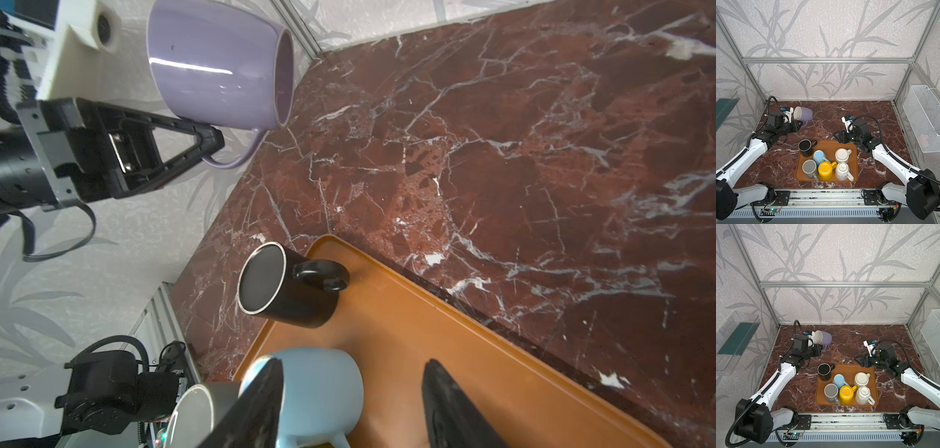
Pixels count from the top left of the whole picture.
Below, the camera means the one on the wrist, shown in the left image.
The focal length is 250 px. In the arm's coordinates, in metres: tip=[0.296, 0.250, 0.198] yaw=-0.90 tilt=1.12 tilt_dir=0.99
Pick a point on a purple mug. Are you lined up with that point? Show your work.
Purple mug: at (217, 70)
Where the gripper would land if lowered vertically: (459, 382)
Gap right in the image ≈ -0.073 m
Gap up in the image ≈ 0.179 m
Image right, in the arm's axes = (cos(yaw), sin(yaw)) = (cos(-0.90), sin(-0.90)) = (0.622, -0.783)
Image up, in the arm's axes = (-sin(yaw), cos(yaw)) = (0.783, 0.622)
Move = gap right × image right + gap up × image up = -0.073 × (0.622, -0.783) + 0.179 × (0.783, 0.622) = (0.095, 0.168) m
Goal = tip + move = (0.296, 0.250) + (0.095, 0.168) = (0.391, 0.418) m
Length of the move = √(0.095² + 0.168²) = 0.193 m
Lined up (within 0.02 m)? 0.193 ≥ 0.02, so no
